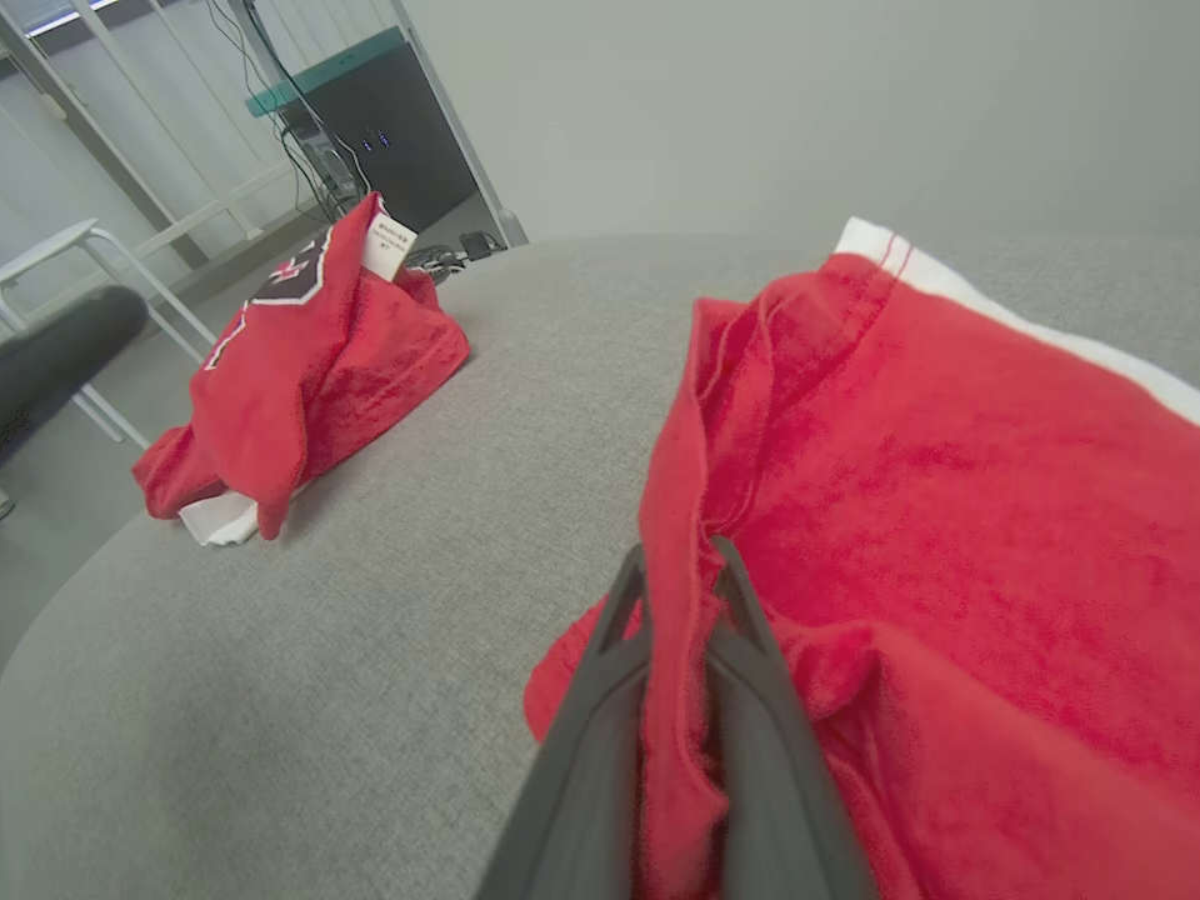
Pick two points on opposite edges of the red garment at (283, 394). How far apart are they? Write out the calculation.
True size ≈ 20.3 cm
Edge pixels: (152, 515), (419, 271)
Size in the image = √((419 − 152)² + (515 − 271)²) = 362 px
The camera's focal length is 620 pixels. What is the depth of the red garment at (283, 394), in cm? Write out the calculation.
Distance from the camera = focal length × true size ÷ size in the image = 620 × 20.3 ÷ 362 = 34.8 cm
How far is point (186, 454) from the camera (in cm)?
33.3
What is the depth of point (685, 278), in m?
0.360
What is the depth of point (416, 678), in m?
0.203
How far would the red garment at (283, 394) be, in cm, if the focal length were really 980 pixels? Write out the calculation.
Distance from the camera = focal length × true size ÷ size in the image = 980 × 20.3 ÷ 362 = 55.0 cm
